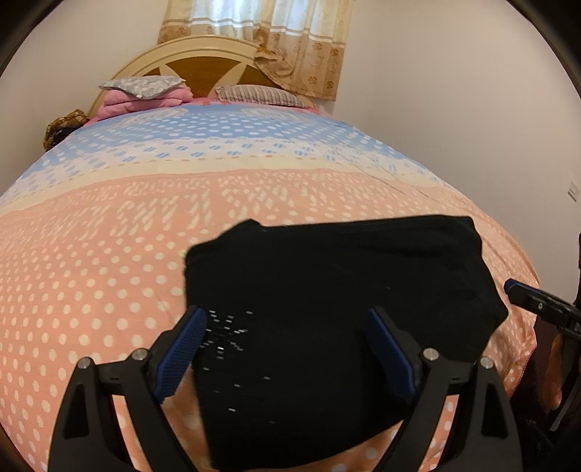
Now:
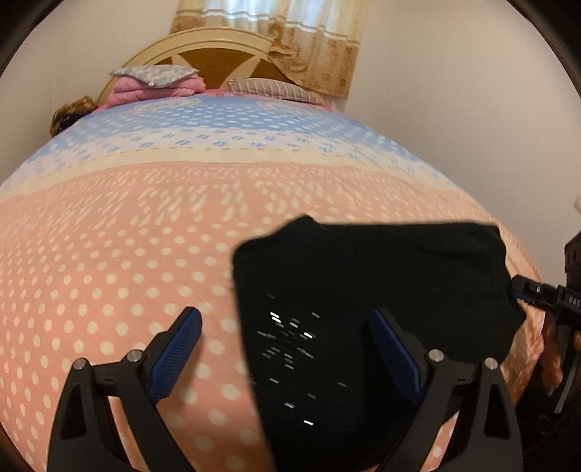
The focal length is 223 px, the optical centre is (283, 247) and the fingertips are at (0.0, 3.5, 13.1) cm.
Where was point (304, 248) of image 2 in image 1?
[249, 250]
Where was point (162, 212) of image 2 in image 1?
[137, 223]
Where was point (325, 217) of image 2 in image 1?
[283, 220]
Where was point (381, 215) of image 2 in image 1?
[342, 215]
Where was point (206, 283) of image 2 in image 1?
[168, 286]
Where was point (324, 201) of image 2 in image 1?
[285, 205]
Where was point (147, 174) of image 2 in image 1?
[127, 187]
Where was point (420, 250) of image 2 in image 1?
[374, 247]
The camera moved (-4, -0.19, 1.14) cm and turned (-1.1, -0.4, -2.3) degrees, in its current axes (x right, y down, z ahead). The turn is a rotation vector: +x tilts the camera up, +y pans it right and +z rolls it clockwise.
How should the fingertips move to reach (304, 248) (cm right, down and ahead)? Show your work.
Match in image 1: (249, 250)
Lens distortion: small
Corrected for the turn = (249, 250) rotated by (1.1, 0.4, 2.3) degrees = (251, 244)
Shift in x = 251 - 304 = -53 px
Pixels from centre = 251 - 283 = -32 px
Depth = (focal length * move right - pixels from centre * move ahead) / shift = (223 * (-4) - (-32) * 1.14) / (-53) = (-892 - (-36.48)) / (-53) = -855.52 / (-53) = 16.1 cm
Right of the camera = (x - centre x) * depth / focal length = (304 - 283) * 16.1 / 223 = 1.5 cm
Down from the camera = (y - centre y) * depth / focal length = (248 - 247) * 16.1 / 223 = 0.1 cm
Offset = (right, down, depth) - fingertips = (1.5, 0.1, 16.1) - (0.0, 3.5, 13.1) = (1.5, -3.4, 3.0) cm
Between the fingers? no
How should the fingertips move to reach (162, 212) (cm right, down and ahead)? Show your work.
Match in image 1: (137, 223)
Lens distortion: too large to triangulate
Depth: about 20.1 cm
Right of the camera: about -12.3 cm
Down from the camera: about -3.6 cm
Offset = (right, down, depth) - fingertips = (-12.3, -3.6, 20.1) - (0.0, 3.5, 13.1) = (-12.3, -7.1, 7.0) cm
Between the fingers? no
